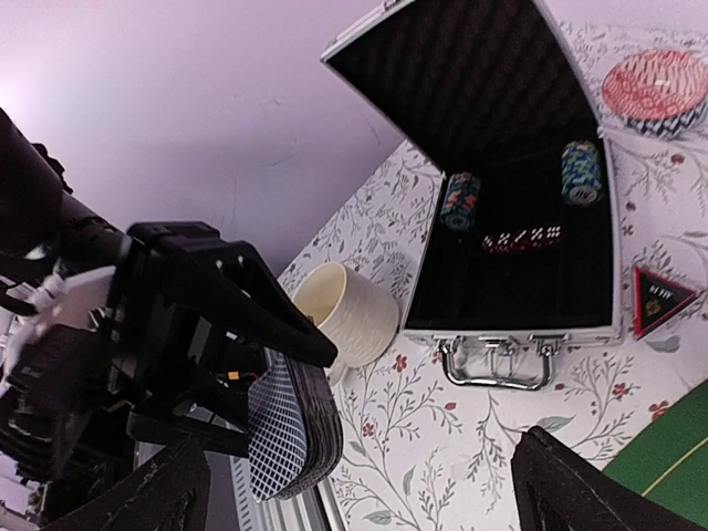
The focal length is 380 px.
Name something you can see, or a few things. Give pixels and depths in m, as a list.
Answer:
- open case (509, 332): 0.277 m

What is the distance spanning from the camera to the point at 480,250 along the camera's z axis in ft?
1.199

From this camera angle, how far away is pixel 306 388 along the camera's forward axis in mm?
146

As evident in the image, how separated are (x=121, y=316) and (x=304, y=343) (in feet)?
0.270

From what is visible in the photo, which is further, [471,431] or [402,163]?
[402,163]

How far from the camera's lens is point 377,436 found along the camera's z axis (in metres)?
0.348

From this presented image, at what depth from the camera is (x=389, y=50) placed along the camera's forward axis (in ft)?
1.020

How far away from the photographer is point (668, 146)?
0.883 ft

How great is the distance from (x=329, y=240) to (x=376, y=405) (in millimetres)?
324

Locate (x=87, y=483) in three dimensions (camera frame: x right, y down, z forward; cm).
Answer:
(-248.6, 204.6, 246.2)

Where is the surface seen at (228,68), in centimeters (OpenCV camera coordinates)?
(-21.3, -32.6, 54.9)

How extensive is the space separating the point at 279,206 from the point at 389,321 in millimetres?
385

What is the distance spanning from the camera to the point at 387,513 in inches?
11.32

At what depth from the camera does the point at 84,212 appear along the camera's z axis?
0.174m

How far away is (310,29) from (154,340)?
593mm

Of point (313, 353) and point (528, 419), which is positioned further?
point (528, 419)

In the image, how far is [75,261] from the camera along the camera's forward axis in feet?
0.502

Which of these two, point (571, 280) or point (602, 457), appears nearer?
point (602, 457)
